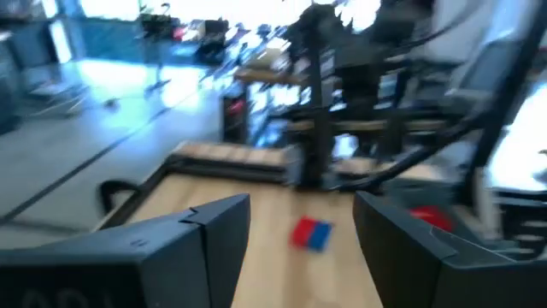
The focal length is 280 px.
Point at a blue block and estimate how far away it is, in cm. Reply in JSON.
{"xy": [321, 231], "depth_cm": 52.0}
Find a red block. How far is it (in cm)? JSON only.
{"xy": [302, 232], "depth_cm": 51.6}
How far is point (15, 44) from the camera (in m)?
3.235
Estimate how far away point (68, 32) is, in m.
4.281
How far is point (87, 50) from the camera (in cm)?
437.6
